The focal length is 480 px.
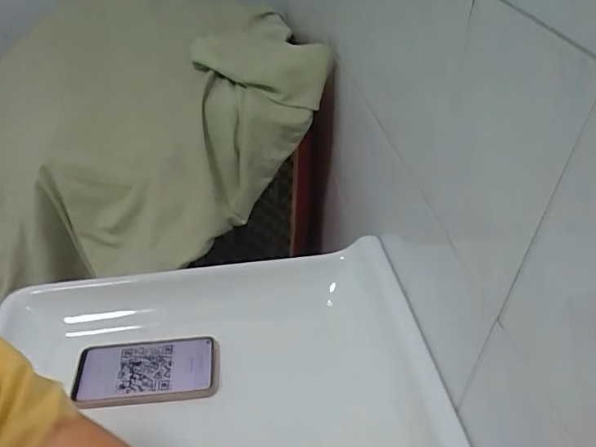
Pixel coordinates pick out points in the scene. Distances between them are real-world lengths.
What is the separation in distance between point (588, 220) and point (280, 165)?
57.2 cm

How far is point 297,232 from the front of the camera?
1051mm

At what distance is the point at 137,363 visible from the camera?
547 millimetres

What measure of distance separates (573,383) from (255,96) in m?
0.61

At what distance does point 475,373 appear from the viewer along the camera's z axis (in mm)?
411

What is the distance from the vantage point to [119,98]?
1.05 metres

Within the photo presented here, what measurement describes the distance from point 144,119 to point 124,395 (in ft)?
2.06

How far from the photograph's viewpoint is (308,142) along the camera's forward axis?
876 millimetres

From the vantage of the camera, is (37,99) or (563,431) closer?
(563,431)

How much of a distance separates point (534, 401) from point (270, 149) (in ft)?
1.80

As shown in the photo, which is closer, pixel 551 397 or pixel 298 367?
pixel 551 397

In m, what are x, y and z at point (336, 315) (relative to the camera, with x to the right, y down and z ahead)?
(0.048, 0.117, 0.612)

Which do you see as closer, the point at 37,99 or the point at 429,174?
the point at 429,174

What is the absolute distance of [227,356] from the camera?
0.58m

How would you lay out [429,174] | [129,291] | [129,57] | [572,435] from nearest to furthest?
1. [572,435]
2. [129,291]
3. [429,174]
4. [129,57]

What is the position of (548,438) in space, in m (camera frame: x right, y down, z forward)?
(0.195, 0.167, 0.377)

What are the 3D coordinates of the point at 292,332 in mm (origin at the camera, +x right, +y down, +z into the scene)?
(-7, 138, 605)

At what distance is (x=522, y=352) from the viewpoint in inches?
14.79

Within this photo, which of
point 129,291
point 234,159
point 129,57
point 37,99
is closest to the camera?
point 129,291

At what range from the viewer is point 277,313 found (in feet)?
2.03

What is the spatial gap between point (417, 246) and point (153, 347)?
362 millimetres

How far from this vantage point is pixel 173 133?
0.92m

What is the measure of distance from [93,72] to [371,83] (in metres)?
0.70
